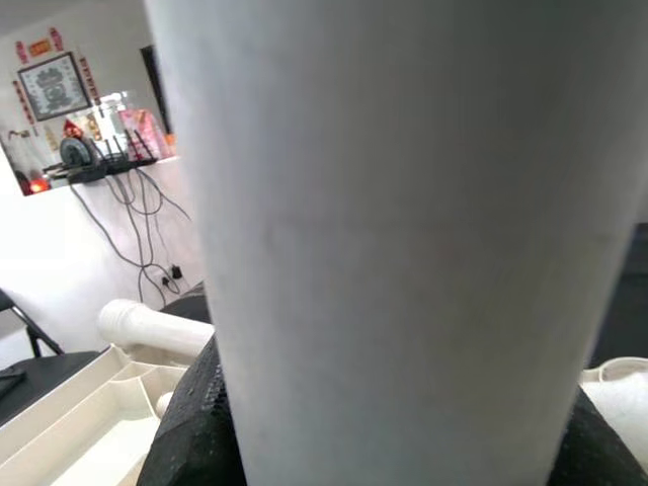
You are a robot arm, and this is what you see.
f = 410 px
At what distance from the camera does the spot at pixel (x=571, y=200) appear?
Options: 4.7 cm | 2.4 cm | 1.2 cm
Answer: 4.7 cm
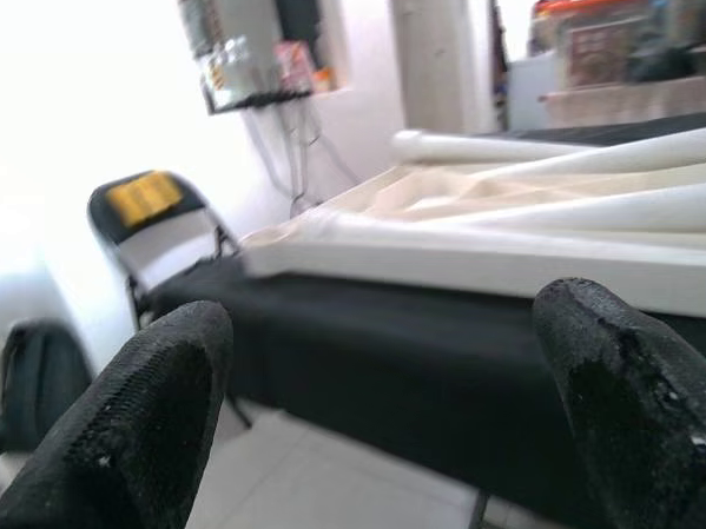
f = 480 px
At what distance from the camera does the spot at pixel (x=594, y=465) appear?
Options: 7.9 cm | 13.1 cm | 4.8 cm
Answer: 7.9 cm
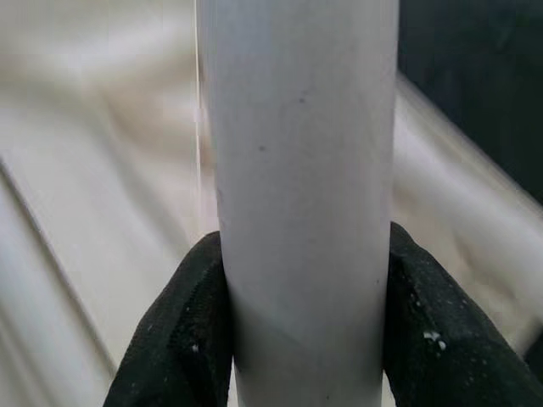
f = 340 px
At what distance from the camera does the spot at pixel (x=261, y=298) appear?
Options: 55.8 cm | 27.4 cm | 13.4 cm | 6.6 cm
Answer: 6.6 cm
